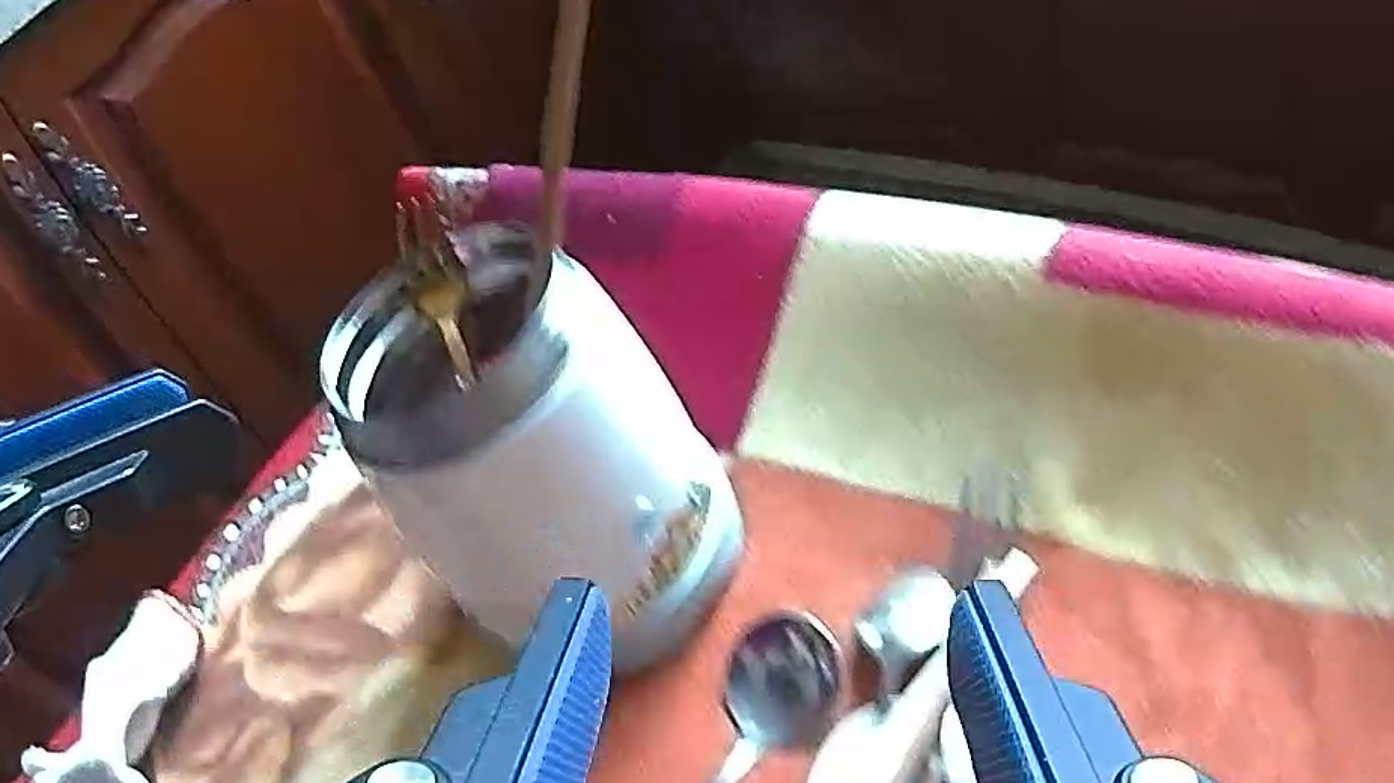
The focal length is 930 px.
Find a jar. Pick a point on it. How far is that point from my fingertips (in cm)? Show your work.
Where the fingertips would meet: pixel (770, 625), depth ~ 12.9 cm
Jar: pixel (568, 469), depth ~ 25.0 cm
Forward = object depth - fingertip depth = 25.0 - 12.9 = 12.1 cm
Right of the fingertips ~ -5.4 cm
Down from the fingertips ~ -0.9 cm
Total distance = sqrt(forward**2 + right**2 + down**2) = sqrt(12.1**2 + (-5.4)**2 + (-0.9)**2) = 13.3 cm
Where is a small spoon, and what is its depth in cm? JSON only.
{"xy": [785, 666], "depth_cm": 28.2}
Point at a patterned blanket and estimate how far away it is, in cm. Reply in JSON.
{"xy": [1370, 550], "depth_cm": 23.6}
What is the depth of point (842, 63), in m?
1.156
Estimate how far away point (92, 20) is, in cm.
58.4
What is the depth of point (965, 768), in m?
0.241
